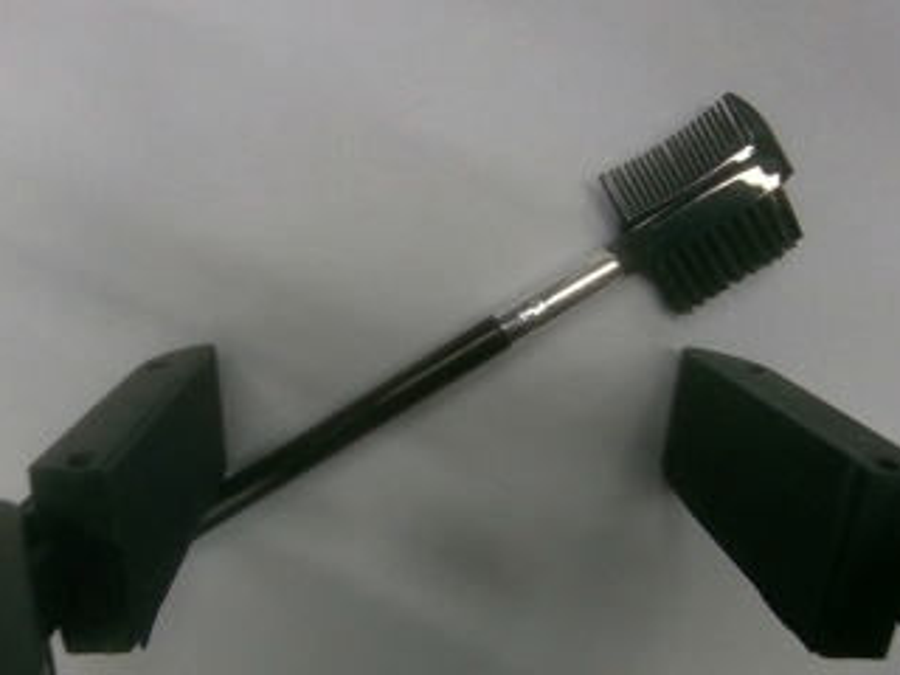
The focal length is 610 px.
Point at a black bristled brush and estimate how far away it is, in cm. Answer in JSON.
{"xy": [710, 226], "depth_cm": 10.2}
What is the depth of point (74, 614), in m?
0.064
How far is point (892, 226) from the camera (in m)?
0.104
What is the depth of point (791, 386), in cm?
7.8
